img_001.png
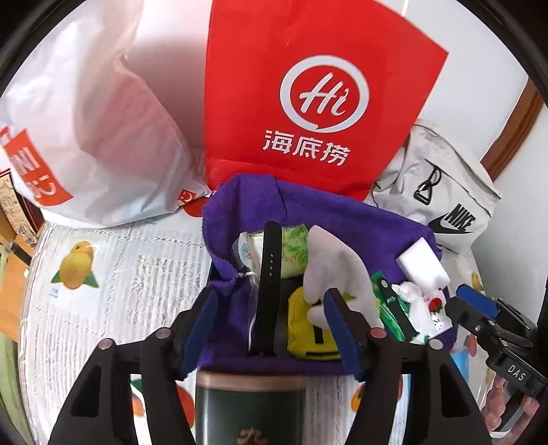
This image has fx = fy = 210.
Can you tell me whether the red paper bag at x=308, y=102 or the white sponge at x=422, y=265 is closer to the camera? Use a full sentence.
Checking the red paper bag at x=308, y=102 against the white sponge at x=422, y=265, the one with less depth is the red paper bag.
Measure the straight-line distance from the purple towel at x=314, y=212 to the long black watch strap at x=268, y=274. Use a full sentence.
The segment joining the purple towel at x=314, y=212 and the long black watch strap at x=268, y=274 has a length of 124 millimetres.
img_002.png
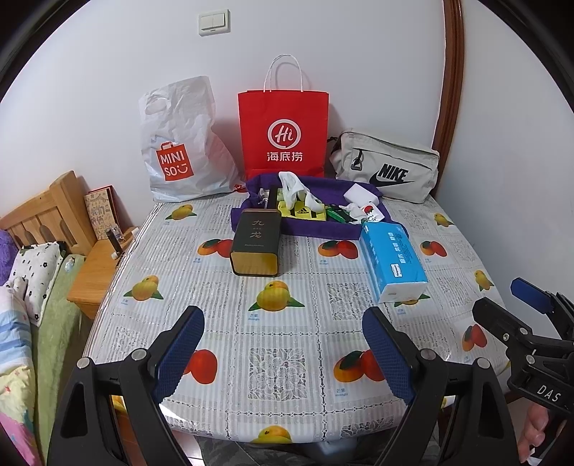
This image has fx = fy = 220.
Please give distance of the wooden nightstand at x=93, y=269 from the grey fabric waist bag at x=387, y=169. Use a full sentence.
Between the wooden nightstand at x=93, y=269 and the grey fabric waist bag at x=387, y=169, the distance is 1059 millimetres.
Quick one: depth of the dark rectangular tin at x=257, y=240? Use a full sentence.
The dark rectangular tin at x=257, y=240 has a depth from the camera of 363 millimetres.
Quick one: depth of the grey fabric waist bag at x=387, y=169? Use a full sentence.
In camera coordinates, the grey fabric waist bag at x=387, y=169 has a depth of 549 millimetres.
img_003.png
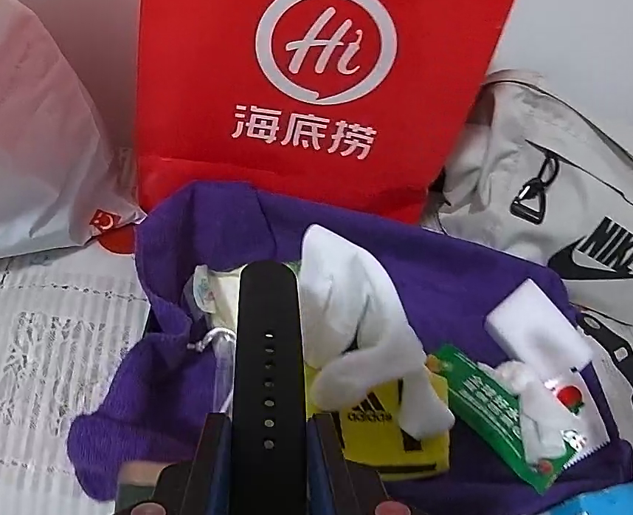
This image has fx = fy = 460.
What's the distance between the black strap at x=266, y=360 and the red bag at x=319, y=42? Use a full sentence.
A straight line from the black strap at x=266, y=360 to the red bag at x=319, y=42 would be 204 millimetres long.
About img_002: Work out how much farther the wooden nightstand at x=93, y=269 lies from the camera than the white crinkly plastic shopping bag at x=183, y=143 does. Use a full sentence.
The additional distance from the camera to the wooden nightstand at x=93, y=269, beyond the white crinkly plastic shopping bag at x=183, y=143, is 173 millimetres.
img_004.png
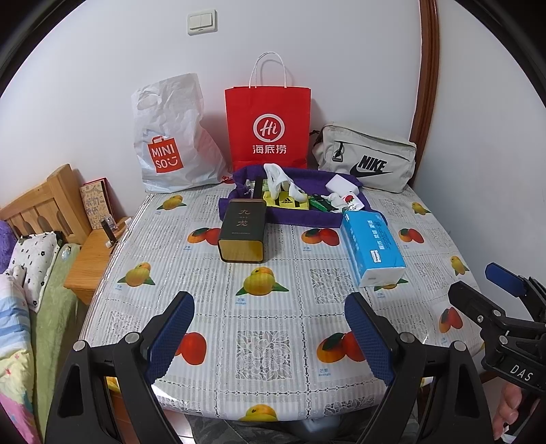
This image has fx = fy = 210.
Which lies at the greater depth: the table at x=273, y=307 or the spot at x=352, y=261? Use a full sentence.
Ranking the table at x=273, y=307 and the spot at x=352, y=261 by depth, the farther comes out as the spot at x=352, y=261.
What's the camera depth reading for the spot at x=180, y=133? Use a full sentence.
From where the picture was taken, the spot at x=180, y=133 is about 429 millimetres away.
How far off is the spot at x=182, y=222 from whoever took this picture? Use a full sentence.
From the viewpoint of this photo, the spot at x=182, y=222 is 473 millimetres away.
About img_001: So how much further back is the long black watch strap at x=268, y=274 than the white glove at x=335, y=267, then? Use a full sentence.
The depth of the long black watch strap at x=268, y=274 exceeds that of the white glove at x=335, y=267 by 46 millimetres.
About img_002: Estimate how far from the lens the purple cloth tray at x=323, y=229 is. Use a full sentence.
The distance from the camera to the purple cloth tray at x=323, y=229 comes out to 453 millimetres.
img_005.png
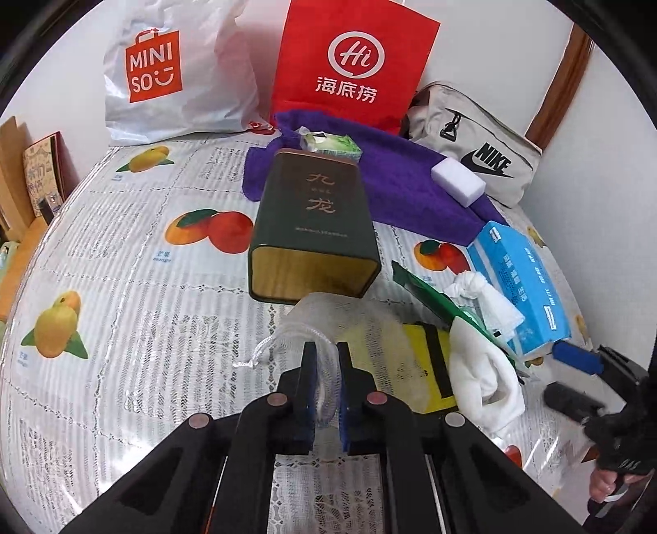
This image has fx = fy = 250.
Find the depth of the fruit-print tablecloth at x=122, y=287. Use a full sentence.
Measured from the camera, the fruit-print tablecloth at x=122, y=287 is 155 millimetres away.
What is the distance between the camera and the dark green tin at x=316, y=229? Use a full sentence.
The camera sees the dark green tin at x=316, y=229 at a depth of 147 millimetres.
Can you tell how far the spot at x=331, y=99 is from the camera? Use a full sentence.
In this image, the depth of the spot at x=331, y=99 is roughly 325 millimetres.
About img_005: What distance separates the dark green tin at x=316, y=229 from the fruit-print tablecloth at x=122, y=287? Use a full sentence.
The distance of the dark green tin at x=316, y=229 from the fruit-print tablecloth at x=122, y=287 is about 160 millimetres.
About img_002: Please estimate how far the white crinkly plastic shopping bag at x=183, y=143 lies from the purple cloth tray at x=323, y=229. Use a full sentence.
The vector from the white crinkly plastic shopping bag at x=183, y=143 to the purple cloth tray at x=323, y=229 has a length of 373 millimetres.
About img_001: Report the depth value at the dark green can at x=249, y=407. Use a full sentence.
In camera coordinates, the dark green can at x=249, y=407 has a depth of 107 millimetres.
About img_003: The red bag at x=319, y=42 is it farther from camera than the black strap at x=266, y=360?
yep
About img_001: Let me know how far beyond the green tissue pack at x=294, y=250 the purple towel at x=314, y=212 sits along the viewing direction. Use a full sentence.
Subtracting the depth of the green tissue pack at x=294, y=250 from that of the purple towel at x=314, y=212 gives 57 millimetres.
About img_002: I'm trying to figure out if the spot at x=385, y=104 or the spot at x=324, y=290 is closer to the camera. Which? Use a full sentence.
Of the spot at x=385, y=104 and the spot at x=324, y=290, the lower depth value goes to the spot at x=324, y=290.
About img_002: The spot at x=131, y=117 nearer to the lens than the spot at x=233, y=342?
nope
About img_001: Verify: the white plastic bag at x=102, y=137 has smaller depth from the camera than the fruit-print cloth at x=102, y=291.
yep
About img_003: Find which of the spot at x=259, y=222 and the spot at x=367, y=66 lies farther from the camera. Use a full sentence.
Of the spot at x=259, y=222 and the spot at x=367, y=66, the more distant from the viewpoint is the spot at x=259, y=222.
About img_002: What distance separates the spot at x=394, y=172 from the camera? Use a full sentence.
The z-distance from the camera to the spot at x=394, y=172 is 549 millimetres.
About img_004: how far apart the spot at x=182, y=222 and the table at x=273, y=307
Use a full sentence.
The straight-line distance between the spot at x=182, y=222 and the table at x=273, y=307 is 300 millimetres.
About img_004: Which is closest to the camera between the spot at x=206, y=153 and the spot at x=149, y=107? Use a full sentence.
When the spot at x=206, y=153 and the spot at x=149, y=107 are compared by distance to the camera, the closer is the spot at x=149, y=107.
